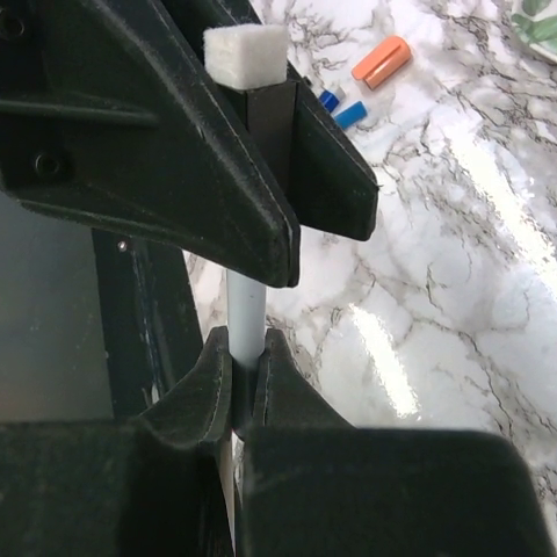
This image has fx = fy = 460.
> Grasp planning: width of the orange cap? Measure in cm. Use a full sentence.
Side to side, the width of the orange cap is about 2.3 centimetres.
